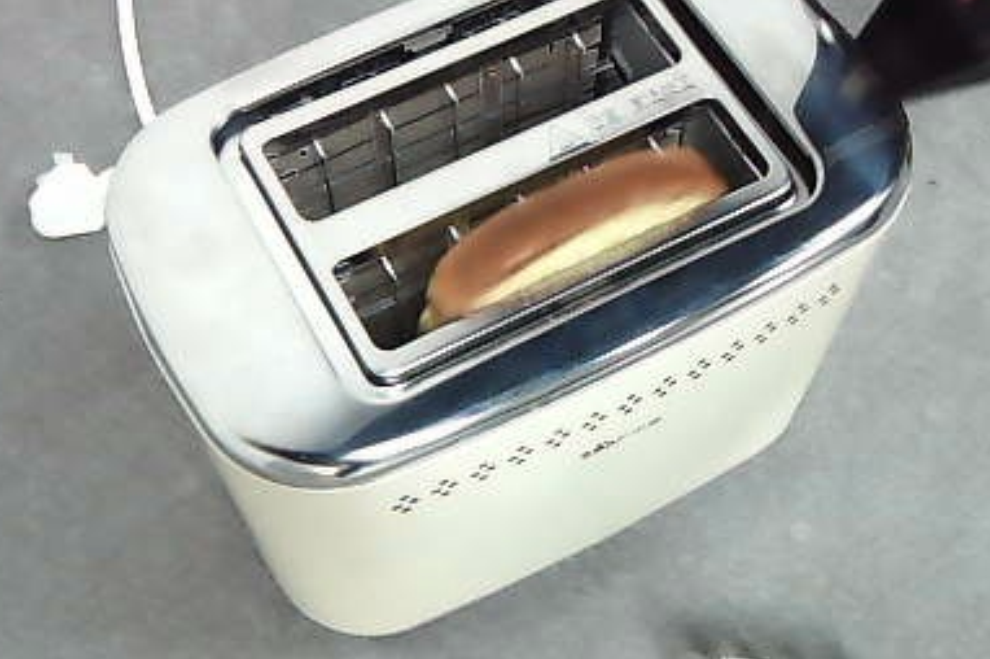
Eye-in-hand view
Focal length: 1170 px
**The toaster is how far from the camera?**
13.6 inches

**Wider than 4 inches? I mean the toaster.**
Yes

